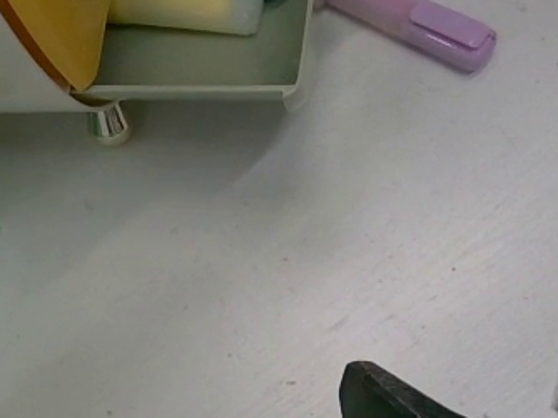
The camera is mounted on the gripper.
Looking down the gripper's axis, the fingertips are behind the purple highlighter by 26.0 cm.
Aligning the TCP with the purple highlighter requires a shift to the right.
